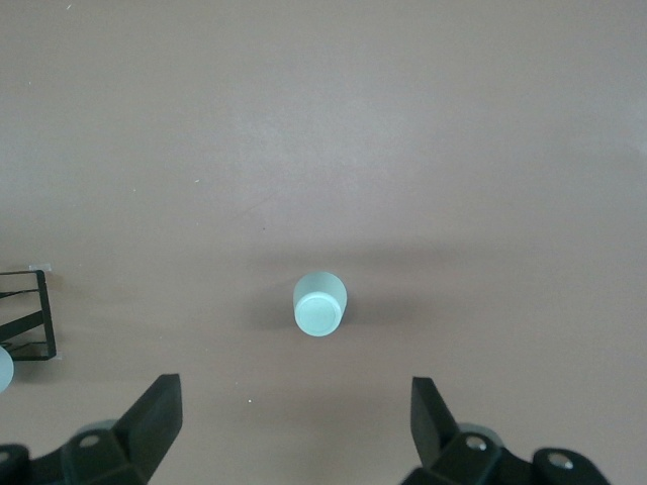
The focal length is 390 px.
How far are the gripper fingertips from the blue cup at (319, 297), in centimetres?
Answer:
Something like 30.3 cm.
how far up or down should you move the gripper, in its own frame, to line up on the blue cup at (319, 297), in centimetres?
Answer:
Move 3.9 cm down.
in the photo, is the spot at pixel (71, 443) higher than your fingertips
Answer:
No.
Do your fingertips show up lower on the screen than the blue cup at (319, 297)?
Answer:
Yes.
